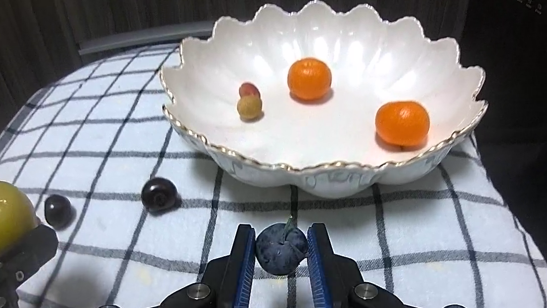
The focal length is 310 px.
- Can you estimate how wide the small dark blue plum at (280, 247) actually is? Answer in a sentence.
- The small dark blue plum at (280, 247) is approximately 20 millimeters in width.
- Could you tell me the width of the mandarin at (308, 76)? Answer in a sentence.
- Edge to edge, the mandarin at (308, 76) spans 43 millimeters.
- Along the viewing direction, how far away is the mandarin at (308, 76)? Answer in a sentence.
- The mandarin at (308, 76) lies at roughly 287 millimeters from the camera.
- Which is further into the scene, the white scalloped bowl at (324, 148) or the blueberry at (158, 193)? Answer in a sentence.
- Depth comparison of the white scalloped bowl at (324, 148) and the blueberry at (158, 193): the farther is the white scalloped bowl.
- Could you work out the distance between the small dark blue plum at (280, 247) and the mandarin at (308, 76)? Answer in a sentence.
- Between the small dark blue plum at (280, 247) and the mandarin at (308, 76), the distance is 209 millimeters.
